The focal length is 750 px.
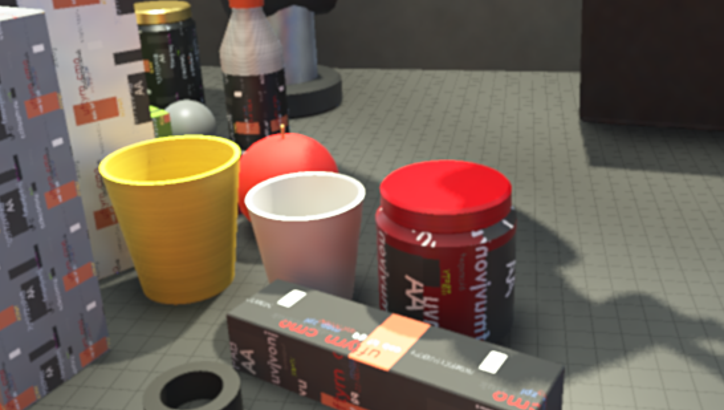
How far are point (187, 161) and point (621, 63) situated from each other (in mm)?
453

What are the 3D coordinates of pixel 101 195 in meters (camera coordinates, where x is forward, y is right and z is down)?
(0.533, -0.179, -0.007)

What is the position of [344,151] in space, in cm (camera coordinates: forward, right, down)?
(76.9, -1.8, -5.4)

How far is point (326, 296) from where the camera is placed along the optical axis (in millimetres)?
441

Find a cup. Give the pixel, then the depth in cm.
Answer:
[178,214], 47.9 cm

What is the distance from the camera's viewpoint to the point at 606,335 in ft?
1.491

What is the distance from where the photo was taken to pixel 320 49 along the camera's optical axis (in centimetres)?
108.1

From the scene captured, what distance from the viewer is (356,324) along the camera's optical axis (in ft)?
1.356

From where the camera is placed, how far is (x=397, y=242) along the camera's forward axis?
42.1 centimetres

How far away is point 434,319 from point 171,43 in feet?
1.656

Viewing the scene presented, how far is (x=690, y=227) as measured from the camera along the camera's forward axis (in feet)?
1.894

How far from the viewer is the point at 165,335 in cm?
48.4

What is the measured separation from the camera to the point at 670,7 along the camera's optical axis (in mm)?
683

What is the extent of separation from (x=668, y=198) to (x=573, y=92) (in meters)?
0.332
